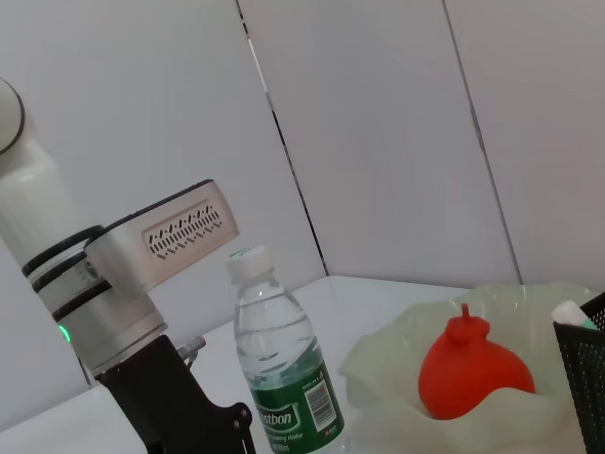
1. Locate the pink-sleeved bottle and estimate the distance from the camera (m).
I can't find the pink-sleeved bottle in this picture.
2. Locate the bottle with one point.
(285, 366)
